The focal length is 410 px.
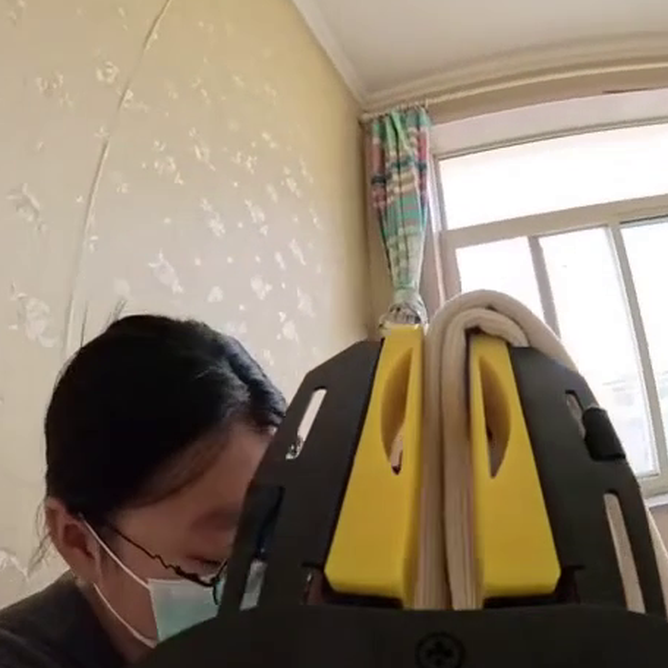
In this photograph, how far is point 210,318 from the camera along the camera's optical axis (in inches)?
39.11

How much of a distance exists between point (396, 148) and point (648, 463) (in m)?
2.020

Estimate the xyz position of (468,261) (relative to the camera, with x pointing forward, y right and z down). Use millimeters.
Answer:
(2066, 708, -394)

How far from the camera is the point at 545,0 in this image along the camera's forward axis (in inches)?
59.17

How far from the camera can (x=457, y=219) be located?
7.071 feet

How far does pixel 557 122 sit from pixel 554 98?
202mm

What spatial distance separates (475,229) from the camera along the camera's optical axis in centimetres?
205.9

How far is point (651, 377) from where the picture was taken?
59.50 inches

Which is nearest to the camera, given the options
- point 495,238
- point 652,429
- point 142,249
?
point 142,249

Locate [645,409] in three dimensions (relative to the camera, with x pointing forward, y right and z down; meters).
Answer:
(1.504, 1.441, 0.363)

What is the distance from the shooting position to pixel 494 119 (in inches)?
76.95

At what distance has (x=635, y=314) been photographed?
5.258 ft

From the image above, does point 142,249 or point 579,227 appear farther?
point 579,227

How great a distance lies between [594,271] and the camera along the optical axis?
1752mm

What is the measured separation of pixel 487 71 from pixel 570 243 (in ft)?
3.639

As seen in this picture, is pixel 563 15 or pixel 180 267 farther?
pixel 563 15

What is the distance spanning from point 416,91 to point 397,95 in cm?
11.5

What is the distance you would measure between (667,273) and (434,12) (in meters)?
1.842

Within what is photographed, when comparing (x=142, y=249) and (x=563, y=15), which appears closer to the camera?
(x=142, y=249)

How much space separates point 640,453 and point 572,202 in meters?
1.368

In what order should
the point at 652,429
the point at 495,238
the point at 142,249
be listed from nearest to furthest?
the point at 142,249 → the point at 652,429 → the point at 495,238

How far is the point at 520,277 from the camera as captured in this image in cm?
192.3

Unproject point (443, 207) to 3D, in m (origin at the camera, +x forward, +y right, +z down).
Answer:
(2.196, 0.605, -0.731)
